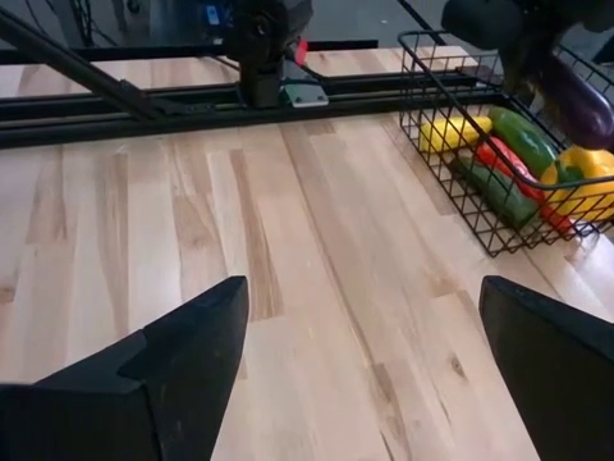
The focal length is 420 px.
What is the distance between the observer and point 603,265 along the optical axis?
0.432m

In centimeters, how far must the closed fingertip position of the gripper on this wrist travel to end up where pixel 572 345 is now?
4.8

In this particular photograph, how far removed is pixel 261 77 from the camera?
20.06 inches

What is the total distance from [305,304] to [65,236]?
24.1cm

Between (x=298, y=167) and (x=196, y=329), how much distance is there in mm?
436

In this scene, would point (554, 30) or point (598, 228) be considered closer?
point (554, 30)

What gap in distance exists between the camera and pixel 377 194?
481 millimetres

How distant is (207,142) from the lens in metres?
0.521

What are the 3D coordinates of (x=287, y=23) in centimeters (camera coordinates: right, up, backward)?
(-2.1, 22.5, -45.2)

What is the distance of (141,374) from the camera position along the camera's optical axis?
6.2 centimetres

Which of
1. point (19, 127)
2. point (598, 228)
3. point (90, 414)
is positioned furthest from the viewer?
point (19, 127)

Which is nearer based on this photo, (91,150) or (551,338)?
(551,338)

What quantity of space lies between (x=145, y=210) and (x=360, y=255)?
0.744ft

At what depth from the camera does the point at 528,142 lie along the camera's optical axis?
50.7 cm

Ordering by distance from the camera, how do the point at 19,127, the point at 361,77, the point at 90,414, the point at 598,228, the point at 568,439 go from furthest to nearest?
the point at 361,77 > the point at 19,127 > the point at 598,228 > the point at 568,439 > the point at 90,414

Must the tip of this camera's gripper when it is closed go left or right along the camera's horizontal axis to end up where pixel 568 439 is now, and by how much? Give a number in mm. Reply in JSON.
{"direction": "right", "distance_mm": 29}

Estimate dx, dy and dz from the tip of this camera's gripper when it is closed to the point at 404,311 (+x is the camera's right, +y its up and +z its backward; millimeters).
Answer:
(73, -57, -272)

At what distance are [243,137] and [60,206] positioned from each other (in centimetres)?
21.6

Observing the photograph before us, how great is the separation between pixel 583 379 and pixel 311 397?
282 mm

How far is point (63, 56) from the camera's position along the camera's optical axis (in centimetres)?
43.6

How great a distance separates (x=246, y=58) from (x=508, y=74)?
292 millimetres

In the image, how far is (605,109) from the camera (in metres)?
0.340

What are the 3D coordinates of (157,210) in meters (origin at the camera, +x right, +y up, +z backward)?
(-0.154, 0.021, -0.443)

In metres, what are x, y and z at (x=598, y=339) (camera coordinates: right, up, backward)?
(0.049, -0.018, -0.067)

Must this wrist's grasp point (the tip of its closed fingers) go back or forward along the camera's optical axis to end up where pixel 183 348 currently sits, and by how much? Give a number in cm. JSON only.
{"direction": "back", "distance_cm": 3.7}

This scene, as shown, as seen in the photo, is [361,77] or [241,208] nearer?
[241,208]

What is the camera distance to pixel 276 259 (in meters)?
0.411
